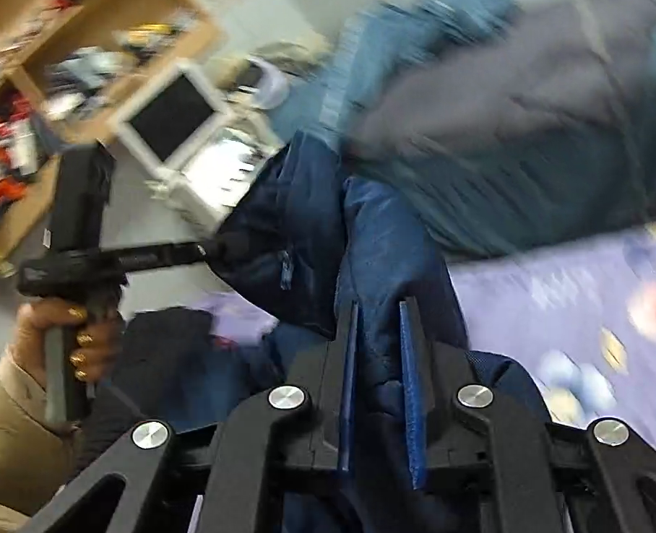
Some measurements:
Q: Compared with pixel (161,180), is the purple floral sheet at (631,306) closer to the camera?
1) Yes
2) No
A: 1
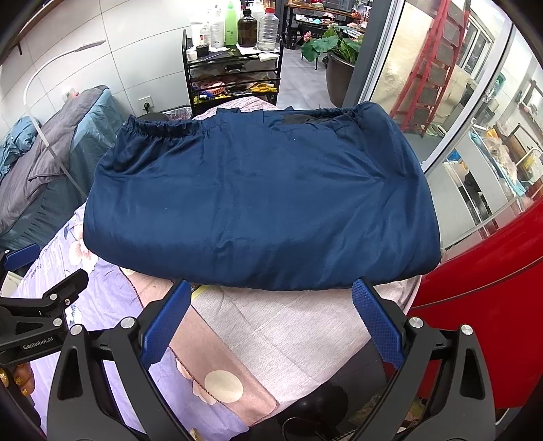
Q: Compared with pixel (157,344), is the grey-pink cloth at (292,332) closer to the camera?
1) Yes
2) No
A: 2
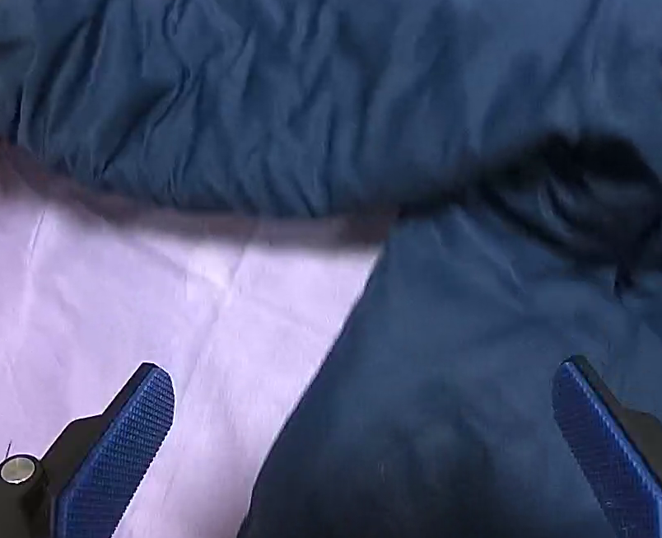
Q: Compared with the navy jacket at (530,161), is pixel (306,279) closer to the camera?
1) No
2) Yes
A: 1
